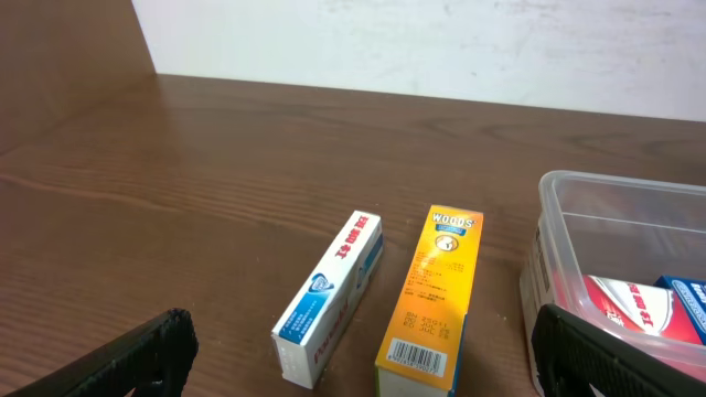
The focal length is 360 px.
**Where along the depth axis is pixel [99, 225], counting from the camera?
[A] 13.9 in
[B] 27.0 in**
A

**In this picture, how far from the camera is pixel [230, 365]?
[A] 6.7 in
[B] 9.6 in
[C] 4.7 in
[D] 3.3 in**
B

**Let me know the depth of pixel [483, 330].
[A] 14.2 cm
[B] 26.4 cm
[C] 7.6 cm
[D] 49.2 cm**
B

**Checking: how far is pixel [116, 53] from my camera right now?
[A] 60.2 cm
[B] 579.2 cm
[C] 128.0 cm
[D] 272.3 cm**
A

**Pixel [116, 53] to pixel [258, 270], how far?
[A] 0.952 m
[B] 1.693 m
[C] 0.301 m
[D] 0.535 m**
D

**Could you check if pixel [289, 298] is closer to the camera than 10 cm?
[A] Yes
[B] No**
B

